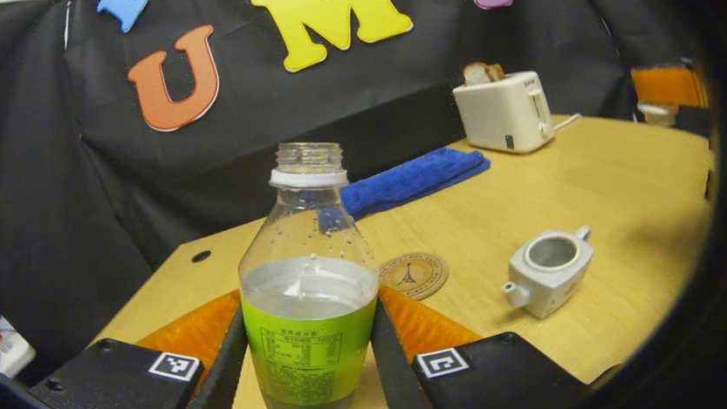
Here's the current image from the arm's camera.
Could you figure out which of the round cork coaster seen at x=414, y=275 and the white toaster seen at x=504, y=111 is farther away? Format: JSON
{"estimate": "white toaster"}
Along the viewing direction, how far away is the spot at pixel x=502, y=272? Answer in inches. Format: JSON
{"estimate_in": 9.0}
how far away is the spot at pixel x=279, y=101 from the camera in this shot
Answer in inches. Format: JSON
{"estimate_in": 20.4}
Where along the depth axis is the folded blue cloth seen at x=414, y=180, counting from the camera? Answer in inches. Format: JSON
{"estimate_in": 18.0}
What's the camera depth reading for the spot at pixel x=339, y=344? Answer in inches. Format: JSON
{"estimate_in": 4.0}
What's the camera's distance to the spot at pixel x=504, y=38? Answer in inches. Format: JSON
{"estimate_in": 22.1}
